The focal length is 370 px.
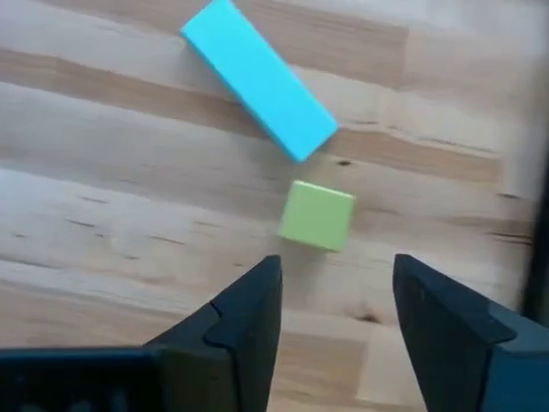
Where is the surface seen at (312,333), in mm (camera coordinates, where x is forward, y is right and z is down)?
(211, 22, 73)

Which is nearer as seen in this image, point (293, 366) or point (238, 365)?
point (238, 365)

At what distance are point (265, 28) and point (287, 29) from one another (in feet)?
0.041

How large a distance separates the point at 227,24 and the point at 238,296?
0.528 ft

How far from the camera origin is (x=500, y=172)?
0.216 m

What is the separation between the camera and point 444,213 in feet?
0.705

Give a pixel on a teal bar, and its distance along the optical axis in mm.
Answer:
(257, 78), 195 mm

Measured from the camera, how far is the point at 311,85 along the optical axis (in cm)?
21.4

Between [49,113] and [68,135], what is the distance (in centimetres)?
1.5

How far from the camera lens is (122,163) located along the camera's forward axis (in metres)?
0.211

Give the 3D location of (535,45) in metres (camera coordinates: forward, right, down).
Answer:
(0.219, 0.164, -0.101)

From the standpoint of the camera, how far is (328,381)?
21.2 cm

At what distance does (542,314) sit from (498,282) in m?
0.028

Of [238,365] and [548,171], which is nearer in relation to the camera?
[238,365]

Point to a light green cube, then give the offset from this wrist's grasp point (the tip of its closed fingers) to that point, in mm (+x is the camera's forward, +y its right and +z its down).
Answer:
[317, 215], offset (74, 1, -14)

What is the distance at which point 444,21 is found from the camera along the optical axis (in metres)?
0.217

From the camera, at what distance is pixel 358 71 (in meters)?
0.215

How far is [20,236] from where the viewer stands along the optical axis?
20.8cm
